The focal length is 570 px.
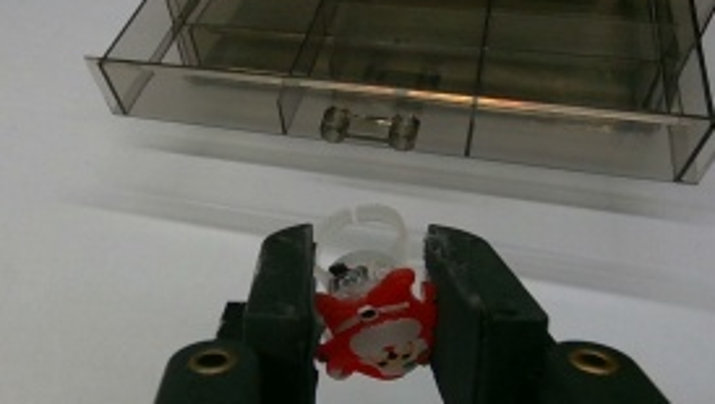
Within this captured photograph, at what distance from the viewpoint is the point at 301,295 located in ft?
0.260

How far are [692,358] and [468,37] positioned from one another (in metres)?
0.155

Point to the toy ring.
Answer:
(371,321)

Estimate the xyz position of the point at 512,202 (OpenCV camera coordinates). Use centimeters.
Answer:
(6.5, 0.0, 24.3)

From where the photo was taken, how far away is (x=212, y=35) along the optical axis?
0.916 feet

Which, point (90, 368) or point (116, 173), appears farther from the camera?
point (116, 173)

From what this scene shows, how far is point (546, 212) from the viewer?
0.784 feet

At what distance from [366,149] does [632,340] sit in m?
0.135

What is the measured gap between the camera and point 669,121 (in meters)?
0.184

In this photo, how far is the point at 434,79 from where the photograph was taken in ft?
0.869

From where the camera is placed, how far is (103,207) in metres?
0.247

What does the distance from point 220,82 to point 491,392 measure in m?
0.167

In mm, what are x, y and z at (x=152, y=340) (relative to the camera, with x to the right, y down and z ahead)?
(-75, 51, 201)

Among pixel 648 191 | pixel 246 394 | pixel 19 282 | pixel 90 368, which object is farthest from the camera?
pixel 648 191

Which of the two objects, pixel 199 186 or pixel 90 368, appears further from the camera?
pixel 199 186

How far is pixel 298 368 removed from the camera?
0.243 ft

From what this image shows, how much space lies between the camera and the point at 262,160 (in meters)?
0.265

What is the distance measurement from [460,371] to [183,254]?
171mm
